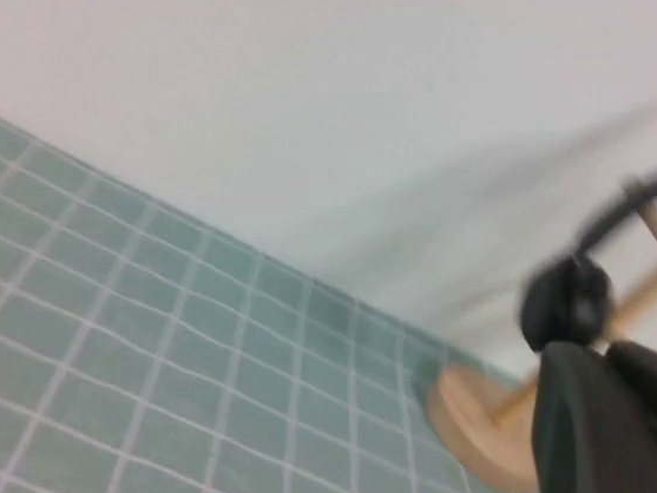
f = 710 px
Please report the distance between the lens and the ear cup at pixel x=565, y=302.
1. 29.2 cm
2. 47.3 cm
2
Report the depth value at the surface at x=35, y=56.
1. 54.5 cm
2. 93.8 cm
1
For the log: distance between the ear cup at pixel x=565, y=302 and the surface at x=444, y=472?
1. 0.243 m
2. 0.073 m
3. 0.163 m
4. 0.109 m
3
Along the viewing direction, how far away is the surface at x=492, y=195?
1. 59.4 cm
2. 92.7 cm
1
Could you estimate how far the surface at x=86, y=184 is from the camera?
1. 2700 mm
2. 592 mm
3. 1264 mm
2
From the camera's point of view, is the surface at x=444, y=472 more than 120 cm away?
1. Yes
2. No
2
